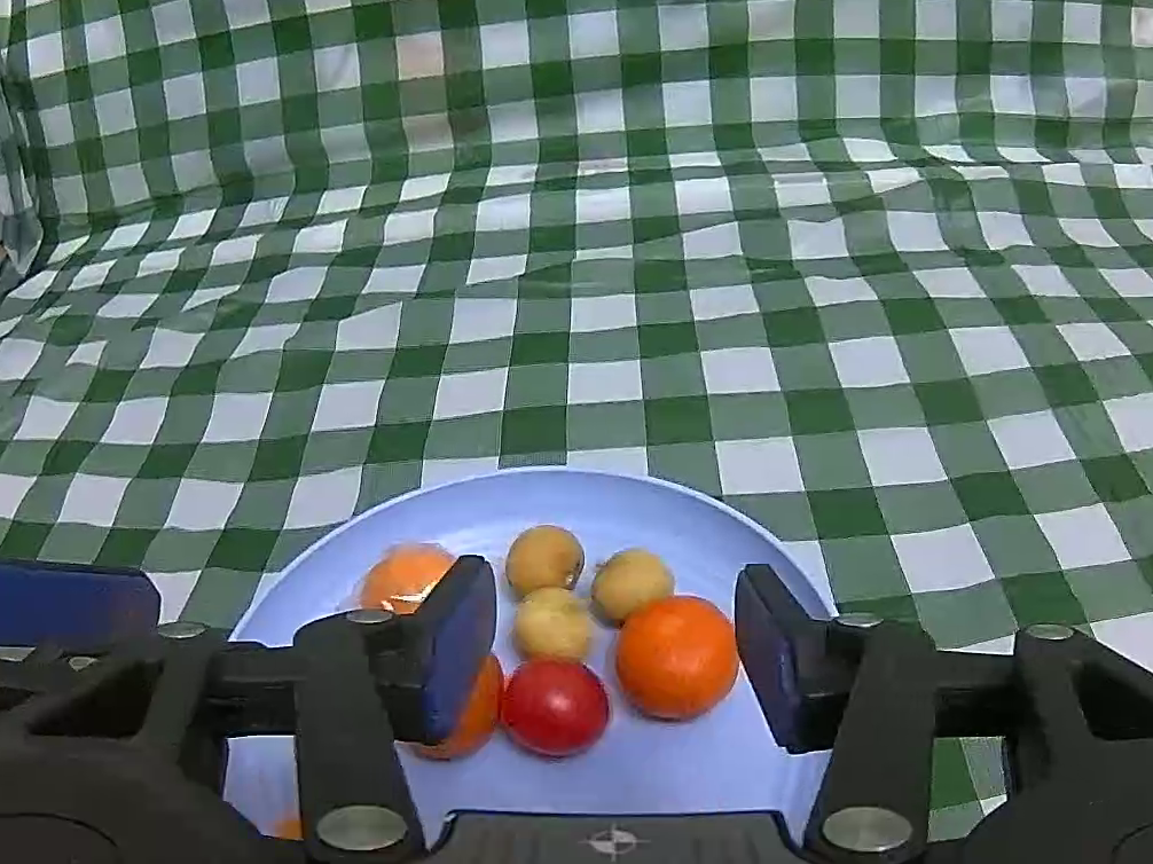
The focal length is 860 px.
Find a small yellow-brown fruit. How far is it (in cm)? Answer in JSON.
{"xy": [633, 580], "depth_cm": 26.2}
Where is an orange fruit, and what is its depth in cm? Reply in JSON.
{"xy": [677, 648], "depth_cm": 23.3}
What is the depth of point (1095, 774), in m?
0.058
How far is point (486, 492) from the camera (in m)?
0.324
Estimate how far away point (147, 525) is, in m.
0.341
